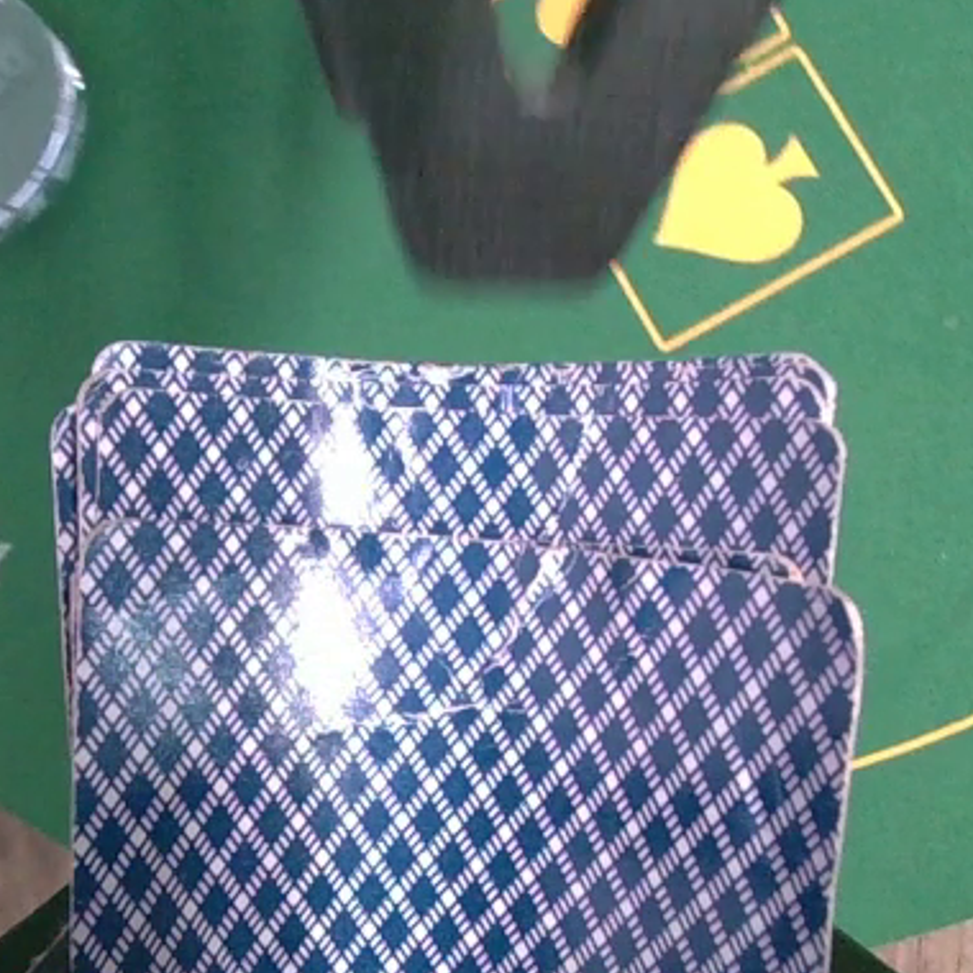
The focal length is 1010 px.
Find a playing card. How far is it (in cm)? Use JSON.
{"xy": [523, 923], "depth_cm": 7.0}
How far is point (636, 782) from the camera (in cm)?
7.0
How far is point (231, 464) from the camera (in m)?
0.075
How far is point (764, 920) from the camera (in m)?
0.070
